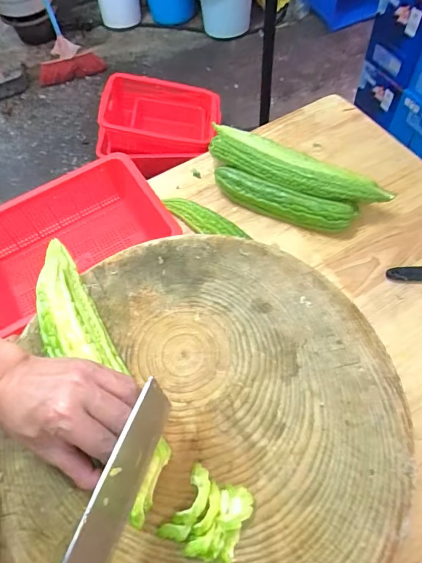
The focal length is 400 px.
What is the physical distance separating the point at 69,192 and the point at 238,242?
0.36 meters

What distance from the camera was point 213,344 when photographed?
1.403 feet

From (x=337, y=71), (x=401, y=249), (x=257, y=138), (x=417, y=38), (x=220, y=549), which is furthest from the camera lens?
(x=337, y=71)

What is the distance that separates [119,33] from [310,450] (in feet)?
8.62

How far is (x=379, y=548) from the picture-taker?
1.060 feet

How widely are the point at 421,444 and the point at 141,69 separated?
2268mm

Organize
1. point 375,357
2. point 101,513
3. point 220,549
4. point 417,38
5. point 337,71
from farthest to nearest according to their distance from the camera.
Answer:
1. point 337,71
2. point 417,38
3. point 375,357
4. point 220,549
5. point 101,513

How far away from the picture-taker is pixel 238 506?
0.34 meters

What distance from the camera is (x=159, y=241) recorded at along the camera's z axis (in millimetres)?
489

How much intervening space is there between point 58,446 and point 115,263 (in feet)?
0.72

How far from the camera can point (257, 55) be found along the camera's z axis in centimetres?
202.0

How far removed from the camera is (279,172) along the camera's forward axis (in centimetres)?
65.0

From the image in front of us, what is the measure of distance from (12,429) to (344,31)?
2.38m

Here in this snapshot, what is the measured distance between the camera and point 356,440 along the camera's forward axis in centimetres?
36.5

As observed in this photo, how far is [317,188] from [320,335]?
29.7 cm

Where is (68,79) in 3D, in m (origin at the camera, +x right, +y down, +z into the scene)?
(-0.791, -1.118, 2.212)

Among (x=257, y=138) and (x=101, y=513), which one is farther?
(x=257, y=138)

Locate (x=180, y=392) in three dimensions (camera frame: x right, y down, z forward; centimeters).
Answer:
(-3.1, 11.3, 40.7)

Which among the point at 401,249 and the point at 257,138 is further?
the point at 257,138

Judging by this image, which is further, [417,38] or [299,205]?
[417,38]

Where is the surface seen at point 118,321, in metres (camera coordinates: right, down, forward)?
(-0.104, 0.045, 0.452)

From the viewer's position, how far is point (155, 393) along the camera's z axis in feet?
1.04

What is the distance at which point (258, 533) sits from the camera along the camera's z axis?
341 millimetres
